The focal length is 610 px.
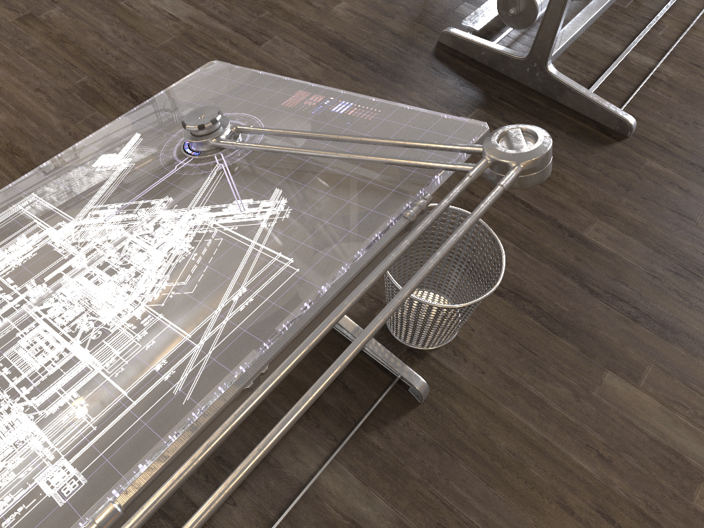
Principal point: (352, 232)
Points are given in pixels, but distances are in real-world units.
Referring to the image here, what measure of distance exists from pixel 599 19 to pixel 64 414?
309cm

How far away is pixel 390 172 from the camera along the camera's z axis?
1173 mm

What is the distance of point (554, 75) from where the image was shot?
2.62m

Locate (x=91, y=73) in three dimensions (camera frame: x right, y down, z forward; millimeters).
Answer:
(-1128, -686, 2639)

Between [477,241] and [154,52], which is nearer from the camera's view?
[477,241]

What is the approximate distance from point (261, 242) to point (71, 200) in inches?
20.3

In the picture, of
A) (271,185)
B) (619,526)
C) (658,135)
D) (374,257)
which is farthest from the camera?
(658,135)

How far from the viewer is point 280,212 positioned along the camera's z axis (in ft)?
3.76

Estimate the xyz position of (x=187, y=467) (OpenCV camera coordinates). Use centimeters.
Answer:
(-19, 28, 71)

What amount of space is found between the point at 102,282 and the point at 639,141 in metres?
2.26

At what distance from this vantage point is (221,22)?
2.92m

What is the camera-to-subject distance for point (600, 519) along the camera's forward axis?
5.40ft

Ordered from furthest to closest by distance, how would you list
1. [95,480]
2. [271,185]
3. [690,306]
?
[690,306] > [271,185] > [95,480]

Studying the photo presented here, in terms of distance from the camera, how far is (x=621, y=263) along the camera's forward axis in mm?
2173

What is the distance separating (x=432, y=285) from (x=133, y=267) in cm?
118

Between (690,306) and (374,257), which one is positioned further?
(690,306)

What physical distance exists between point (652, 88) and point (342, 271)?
2.38 m

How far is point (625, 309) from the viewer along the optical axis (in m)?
2.06

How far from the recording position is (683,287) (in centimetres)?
212

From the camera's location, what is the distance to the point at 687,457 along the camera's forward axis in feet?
5.78

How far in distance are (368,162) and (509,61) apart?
70.6 inches

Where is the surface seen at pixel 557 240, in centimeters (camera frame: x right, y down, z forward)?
(75, 3, 222)

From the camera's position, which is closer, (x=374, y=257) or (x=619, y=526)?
(x=374, y=257)
